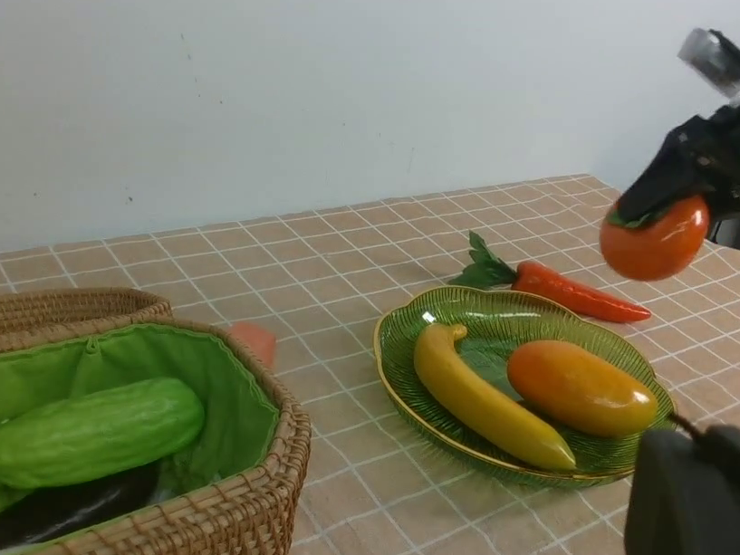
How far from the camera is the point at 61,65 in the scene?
697mm

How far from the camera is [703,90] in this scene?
1.263m

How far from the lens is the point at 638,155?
4.127 ft

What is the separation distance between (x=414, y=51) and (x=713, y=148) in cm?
40.8

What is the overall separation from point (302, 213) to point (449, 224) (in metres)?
0.183

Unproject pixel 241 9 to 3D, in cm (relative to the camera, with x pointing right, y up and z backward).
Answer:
(-11.9, 24.8, -76.1)

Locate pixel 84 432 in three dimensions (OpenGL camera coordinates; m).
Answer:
(-0.156, -0.085, -0.450)

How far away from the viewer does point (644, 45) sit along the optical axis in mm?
1130

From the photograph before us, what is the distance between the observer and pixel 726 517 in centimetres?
9.2

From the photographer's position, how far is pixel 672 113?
1250mm

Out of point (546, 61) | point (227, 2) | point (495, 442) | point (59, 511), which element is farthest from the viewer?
point (546, 61)

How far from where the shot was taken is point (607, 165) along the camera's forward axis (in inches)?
48.25

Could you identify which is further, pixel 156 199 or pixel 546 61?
pixel 546 61

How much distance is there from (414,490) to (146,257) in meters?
0.374

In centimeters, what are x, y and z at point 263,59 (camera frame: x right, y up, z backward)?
(-10.5, 21.4, -80.4)

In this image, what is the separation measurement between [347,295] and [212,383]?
32.3cm

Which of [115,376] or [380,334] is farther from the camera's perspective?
[380,334]

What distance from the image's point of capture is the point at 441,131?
0.999m

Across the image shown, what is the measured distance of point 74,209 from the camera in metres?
0.775

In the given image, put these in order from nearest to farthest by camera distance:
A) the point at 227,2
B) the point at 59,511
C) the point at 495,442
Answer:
1. the point at 59,511
2. the point at 495,442
3. the point at 227,2

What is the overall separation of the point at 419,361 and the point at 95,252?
13.43 inches

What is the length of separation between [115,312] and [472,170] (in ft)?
1.930
